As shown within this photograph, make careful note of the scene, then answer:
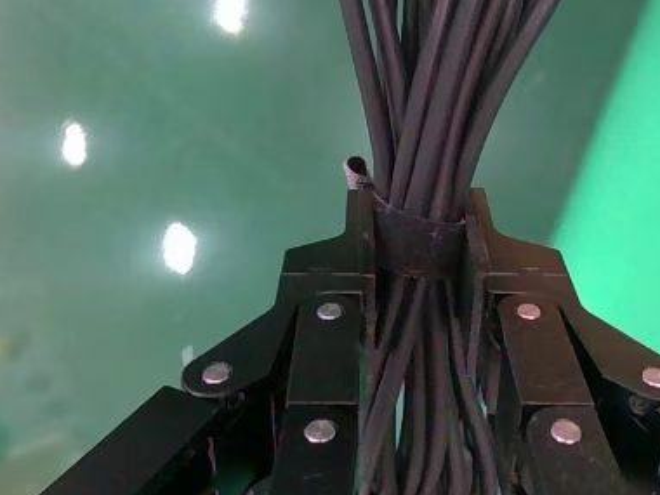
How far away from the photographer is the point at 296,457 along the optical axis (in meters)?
0.09

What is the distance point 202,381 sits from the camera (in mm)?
109

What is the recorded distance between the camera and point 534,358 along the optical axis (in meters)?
0.11

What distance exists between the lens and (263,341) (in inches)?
4.62

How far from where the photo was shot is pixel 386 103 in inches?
5.85

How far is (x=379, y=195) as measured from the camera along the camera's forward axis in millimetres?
155

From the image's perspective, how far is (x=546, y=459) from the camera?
0.301ft
